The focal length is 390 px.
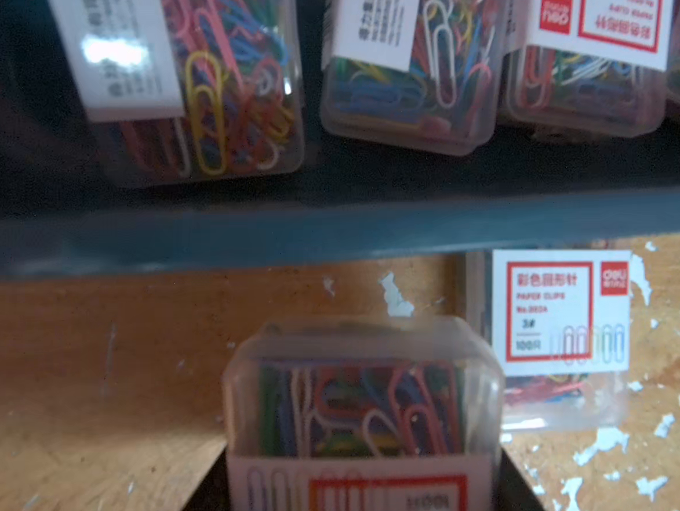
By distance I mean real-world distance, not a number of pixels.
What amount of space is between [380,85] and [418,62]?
0.01 meters

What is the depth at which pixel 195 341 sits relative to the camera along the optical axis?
0.13 m

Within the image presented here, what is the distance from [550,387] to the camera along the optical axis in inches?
4.61

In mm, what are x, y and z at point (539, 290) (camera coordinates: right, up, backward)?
(60, -9, -114)

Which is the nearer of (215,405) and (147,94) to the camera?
(147,94)

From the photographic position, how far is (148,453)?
0.433 feet

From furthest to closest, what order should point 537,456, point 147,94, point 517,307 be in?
point 537,456 → point 517,307 → point 147,94

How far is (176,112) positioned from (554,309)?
0.381ft

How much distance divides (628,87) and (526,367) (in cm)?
8.6

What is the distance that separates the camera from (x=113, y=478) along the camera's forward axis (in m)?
0.13

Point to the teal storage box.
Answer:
(344,226)

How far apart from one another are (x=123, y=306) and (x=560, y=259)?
0.445 feet

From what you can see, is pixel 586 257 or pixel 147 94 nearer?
pixel 147 94

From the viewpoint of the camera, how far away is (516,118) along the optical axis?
11.6 centimetres

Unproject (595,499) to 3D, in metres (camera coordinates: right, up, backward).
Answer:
(0.099, -0.088, -0.150)

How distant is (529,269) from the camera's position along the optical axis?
0.372ft

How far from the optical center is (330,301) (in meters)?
0.13

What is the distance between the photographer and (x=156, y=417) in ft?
0.43
